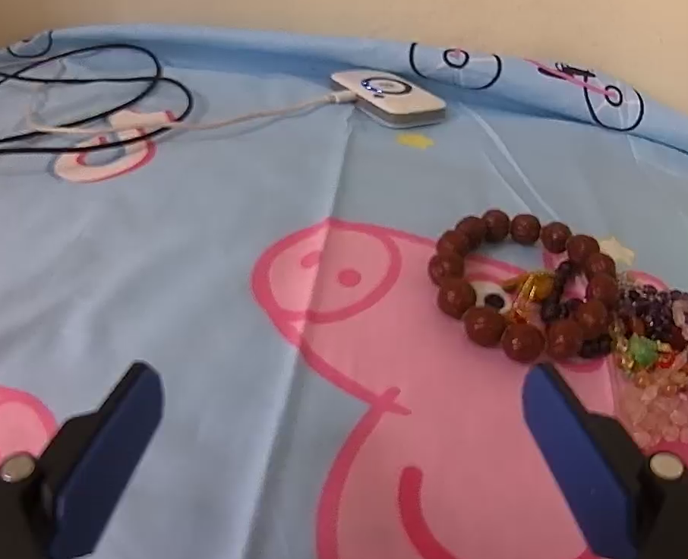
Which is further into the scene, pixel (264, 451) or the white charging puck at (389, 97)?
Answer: the white charging puck at (389, 97)
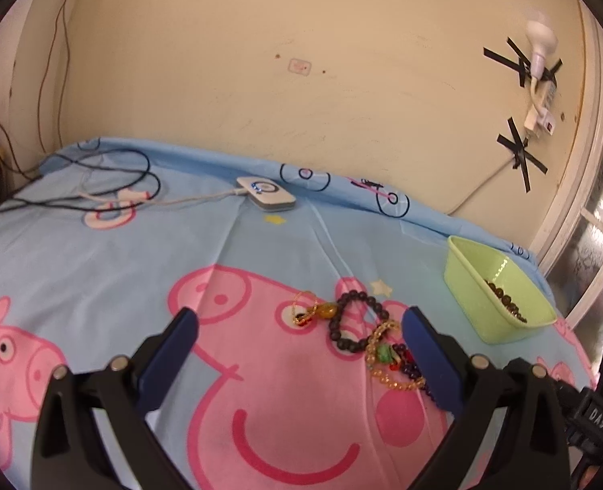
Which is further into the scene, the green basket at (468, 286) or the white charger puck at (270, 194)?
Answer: the white charger puck
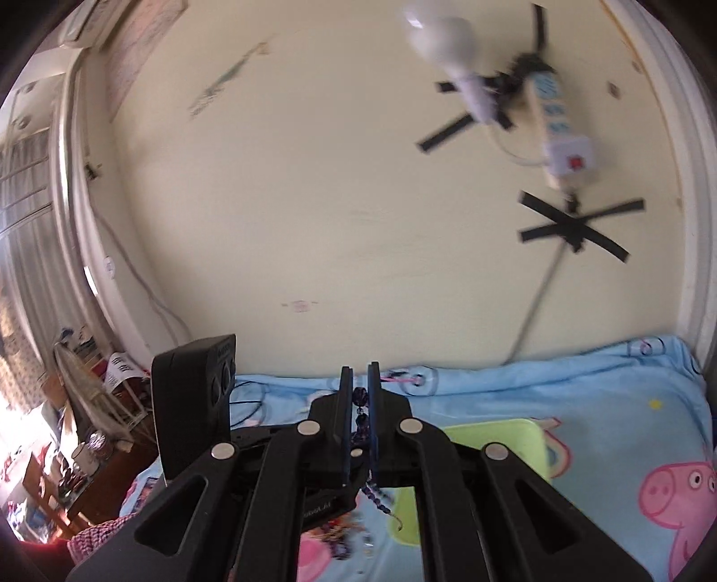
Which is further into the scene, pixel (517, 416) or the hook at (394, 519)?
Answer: pixel (517, 416)
